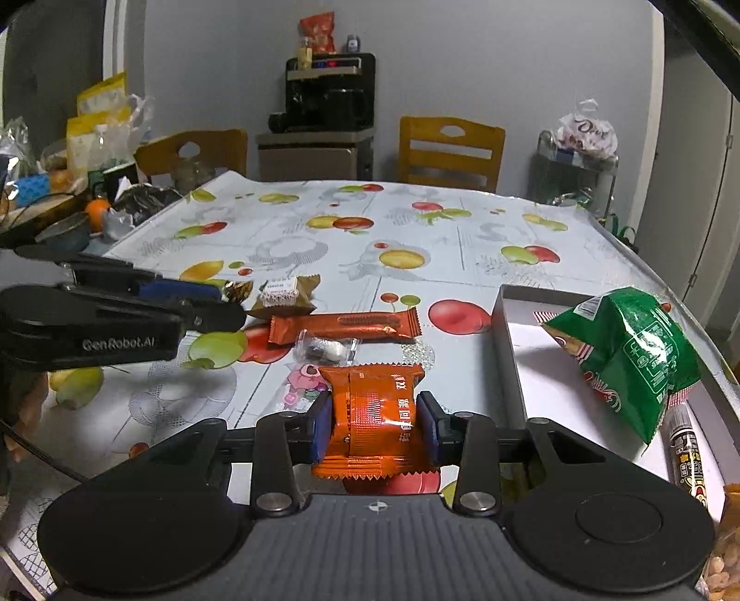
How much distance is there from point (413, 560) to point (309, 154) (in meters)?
1.29

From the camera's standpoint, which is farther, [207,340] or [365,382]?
[207,340]

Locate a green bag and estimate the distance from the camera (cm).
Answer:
[634, 356], 17.3 cm

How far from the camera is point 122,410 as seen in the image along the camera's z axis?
20.0cm

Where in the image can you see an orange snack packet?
(377,415)

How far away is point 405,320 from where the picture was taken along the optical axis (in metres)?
0.29

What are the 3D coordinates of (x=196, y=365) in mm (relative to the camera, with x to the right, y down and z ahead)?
(-144, 39, 248)

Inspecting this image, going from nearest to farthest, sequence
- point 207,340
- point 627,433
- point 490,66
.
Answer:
point 627,433 → point 207,340 → point 490,66

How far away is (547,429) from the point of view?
0.08m

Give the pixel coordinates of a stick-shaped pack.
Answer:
[688,453]

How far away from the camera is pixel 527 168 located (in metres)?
1.34

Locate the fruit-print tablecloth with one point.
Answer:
[323, 222]

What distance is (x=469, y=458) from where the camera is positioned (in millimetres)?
74

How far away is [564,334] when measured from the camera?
0.22m

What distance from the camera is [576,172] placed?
3.928 feet

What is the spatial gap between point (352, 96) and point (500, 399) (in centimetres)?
136.7

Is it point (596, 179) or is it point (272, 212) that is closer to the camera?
point (272, 212)

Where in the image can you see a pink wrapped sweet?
(300, 383)

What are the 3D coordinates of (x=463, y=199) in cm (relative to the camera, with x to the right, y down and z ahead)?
(17.1, -22.9, 63.8)

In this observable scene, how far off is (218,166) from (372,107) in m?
0.82

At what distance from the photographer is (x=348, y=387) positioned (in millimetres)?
142

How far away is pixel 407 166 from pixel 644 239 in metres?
2.01

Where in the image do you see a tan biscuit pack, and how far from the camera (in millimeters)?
(285, 293), 285 millimeters
